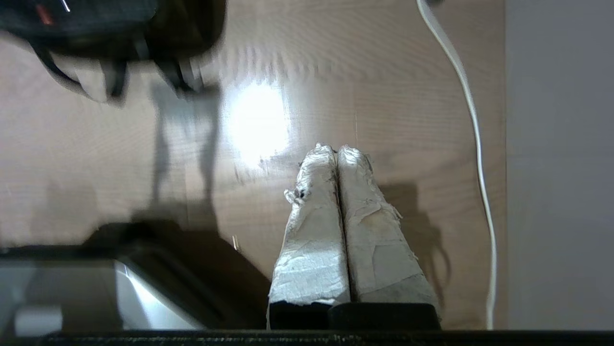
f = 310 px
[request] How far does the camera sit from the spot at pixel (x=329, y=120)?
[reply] 57.0 cm
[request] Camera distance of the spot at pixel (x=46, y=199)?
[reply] 59.3 cm
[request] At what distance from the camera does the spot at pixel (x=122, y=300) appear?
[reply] 33.3 cm
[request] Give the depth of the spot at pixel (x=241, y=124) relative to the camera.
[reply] 57.5 cm
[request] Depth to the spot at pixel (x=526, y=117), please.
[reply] 50.7 cm
